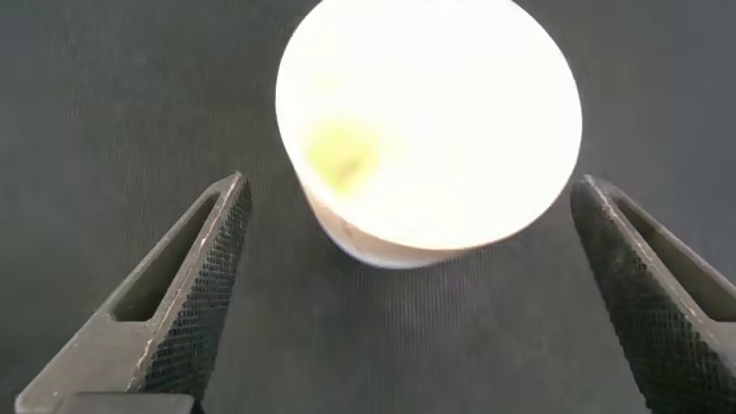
1. Based on this photo, what's the distance between point (676, 353) and point (544, 158)? Answer in m. Number only.
0.048
2. Nearer to camera: point (676, 353), or point (557, 77)?
point (676, 353)
3. Looking at this photo, what's the depth of point (462, 280)? Answer in m. Number only.
0.193
4. What distance is point (438, 20) from the camera at? Answer in m. Number only.
0.107
5. What's the z-distance of point (544, 158) from the camera? Answer in m. Number only.
0.102
6. Work out how far point (370, 388) is from the camera's viewpoint. Answer in m. Number only.
0.177
7. I'd like the distance from the camera to point (234, 41). Answer in m. Number only.
0.219
